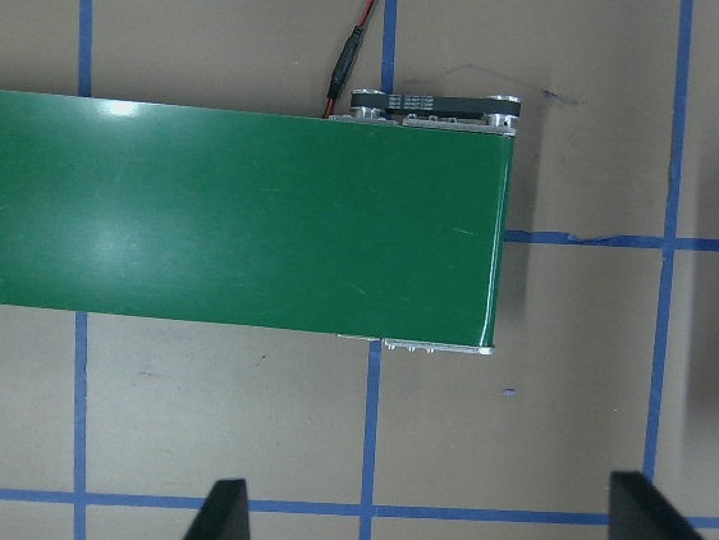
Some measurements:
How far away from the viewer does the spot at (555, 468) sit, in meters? 0.498 m
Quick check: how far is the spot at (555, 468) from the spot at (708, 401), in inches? 5.6 in
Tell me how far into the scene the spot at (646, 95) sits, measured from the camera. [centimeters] 46.8 cm
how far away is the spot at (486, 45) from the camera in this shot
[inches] 18.5 in
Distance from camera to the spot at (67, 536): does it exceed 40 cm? yep
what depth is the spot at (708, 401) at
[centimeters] 48.9 cm
